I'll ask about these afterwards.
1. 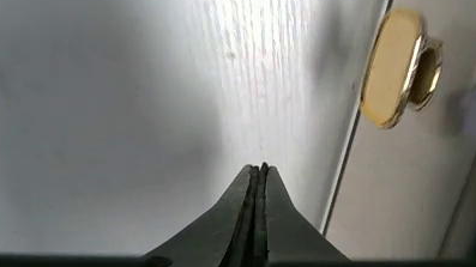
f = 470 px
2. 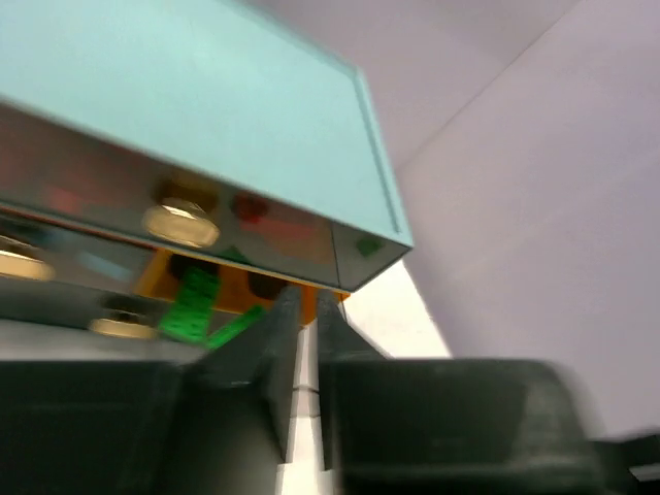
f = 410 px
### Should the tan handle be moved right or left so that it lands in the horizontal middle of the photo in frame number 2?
right

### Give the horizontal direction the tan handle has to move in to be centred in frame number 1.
left

